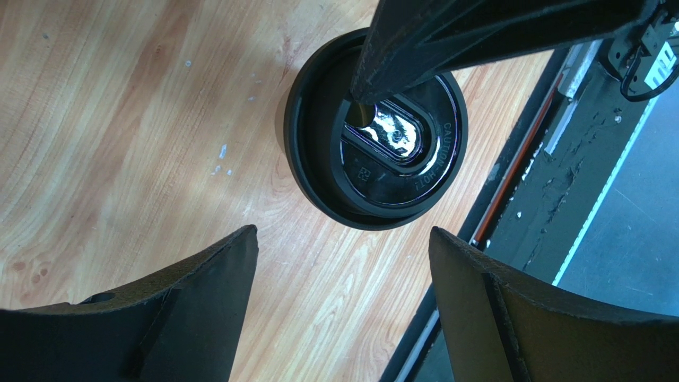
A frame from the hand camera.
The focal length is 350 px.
* **the black lid located at (398, 187) distance to camera:** 14.9 cm
* **distance camera to point (334, 217):** 15.1 cm
* **point (29, 291) camera distance:** 19.3 cm
* **point (92, 223) camera depth:** 19.8 cm
* **distance the black lid located at (398, 187) to point (92, 223):** 17.8 cm
